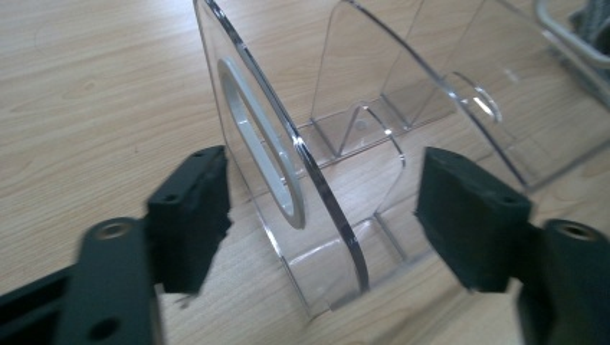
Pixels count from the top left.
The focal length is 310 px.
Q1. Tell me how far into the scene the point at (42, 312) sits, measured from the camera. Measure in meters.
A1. 0.059

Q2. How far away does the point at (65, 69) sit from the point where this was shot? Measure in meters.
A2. 0.290

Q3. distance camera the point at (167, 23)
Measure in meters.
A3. 0.335

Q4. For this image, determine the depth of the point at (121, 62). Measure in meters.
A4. 0.301

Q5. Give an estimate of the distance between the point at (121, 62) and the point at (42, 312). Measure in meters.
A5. 0.305

